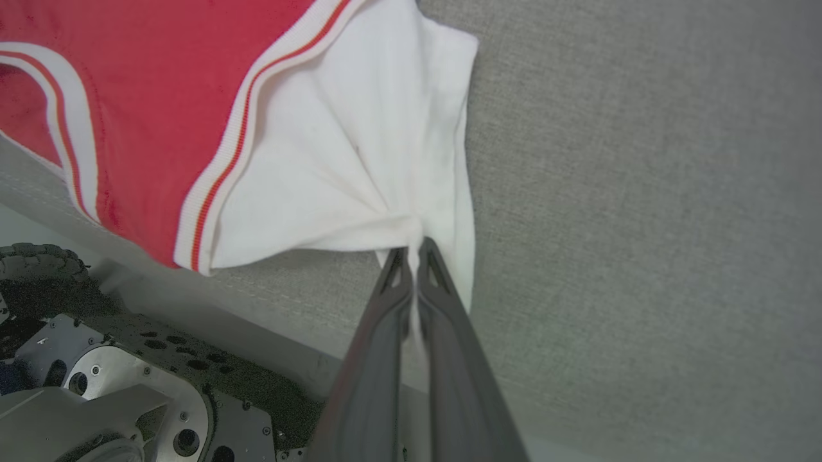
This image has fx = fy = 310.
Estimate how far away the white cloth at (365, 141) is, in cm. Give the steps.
Physical size ≈ 10.0 cm
Edge pixels: (257, 124), (465, 158)
Size in pixels = √((465 - 257)² + (158 - 124)²) = 211 px
Depth = focal length × physical size / size in pixels = 310 × 10.0 / 211 = 14.7 cm
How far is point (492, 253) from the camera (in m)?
0.14
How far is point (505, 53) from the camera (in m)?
0.14
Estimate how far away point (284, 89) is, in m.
0.15
